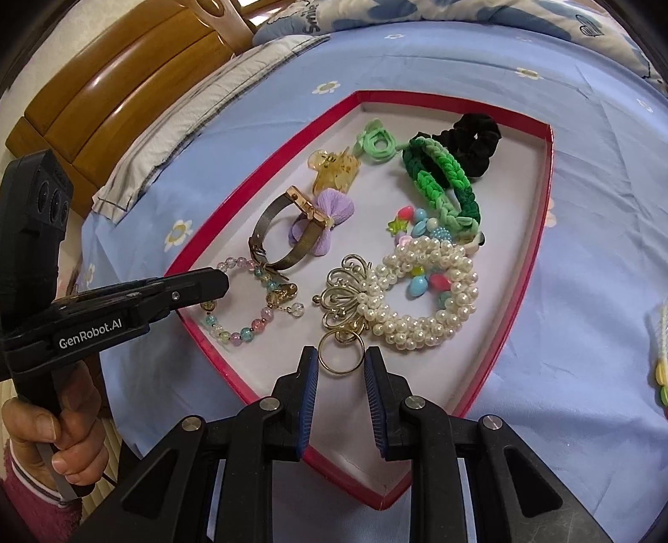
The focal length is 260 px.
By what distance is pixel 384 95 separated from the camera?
237 millimetres

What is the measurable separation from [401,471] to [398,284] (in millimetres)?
99

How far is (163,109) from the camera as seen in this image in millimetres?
631

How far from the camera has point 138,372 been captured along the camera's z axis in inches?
7.25

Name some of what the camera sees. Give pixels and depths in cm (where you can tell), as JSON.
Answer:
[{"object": "thick bracelet", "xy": [422, 301]}, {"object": "gold filigree crown charm", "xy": [348, 293], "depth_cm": 14.5}, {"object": "thin gold ring", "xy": [341, 354]}]

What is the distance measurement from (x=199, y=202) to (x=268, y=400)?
10.72 inches

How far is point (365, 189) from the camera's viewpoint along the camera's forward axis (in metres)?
0.195

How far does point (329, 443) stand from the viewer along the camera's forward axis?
0.364ft

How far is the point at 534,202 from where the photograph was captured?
13.8cm

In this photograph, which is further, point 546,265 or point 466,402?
point 546,265

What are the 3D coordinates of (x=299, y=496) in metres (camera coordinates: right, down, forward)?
(-0.019, 0.116, 0.097)

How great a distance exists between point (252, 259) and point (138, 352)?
157mm

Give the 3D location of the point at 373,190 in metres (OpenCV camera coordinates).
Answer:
(0.030, -0.062, 0.191)

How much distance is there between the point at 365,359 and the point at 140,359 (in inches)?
8.56

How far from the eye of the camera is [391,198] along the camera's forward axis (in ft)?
0.595

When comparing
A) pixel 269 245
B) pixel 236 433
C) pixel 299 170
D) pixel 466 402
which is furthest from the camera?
pixel 299 170

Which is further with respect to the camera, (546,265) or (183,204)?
(183,204)

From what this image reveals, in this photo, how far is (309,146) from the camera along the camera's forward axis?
9.37 inches
